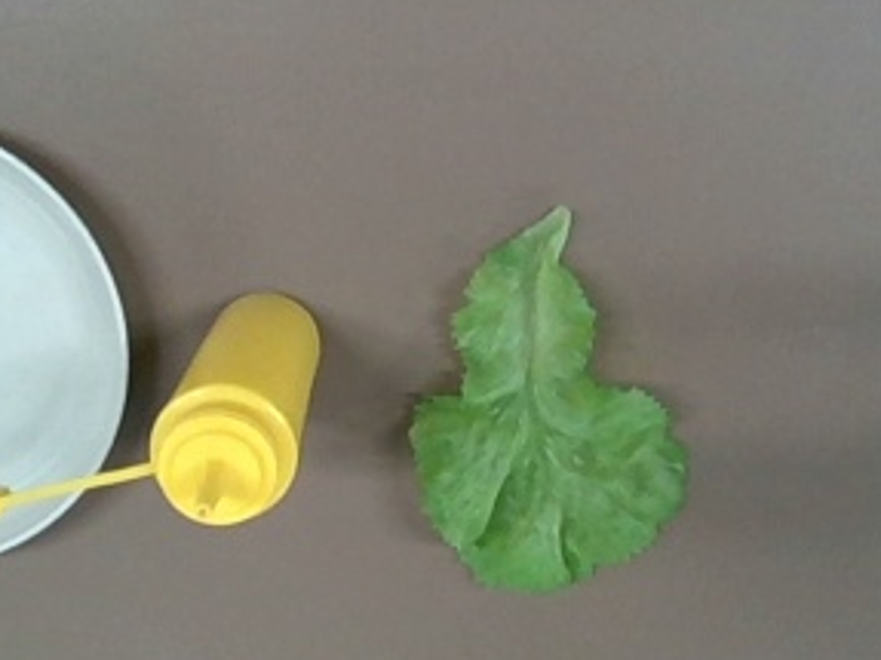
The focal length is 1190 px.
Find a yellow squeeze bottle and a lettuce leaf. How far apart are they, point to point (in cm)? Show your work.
Yellow squeeze bottle: at (228, 431), depth ≈ 37.5 cm
Lettuce leaf: at (554, 471), depth ≈ 51.7 cm
Gap in the image plane ≈ 12.3 cm
Depth gap = 51.7 − 37.5 = 14.2 cm
Total distance = √(gap in the image plane² + depth gap²) = √(12.3² + 14.2²) = 18.8 cm
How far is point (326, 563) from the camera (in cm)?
54.6
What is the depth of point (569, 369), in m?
0.501
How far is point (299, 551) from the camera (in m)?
0.544
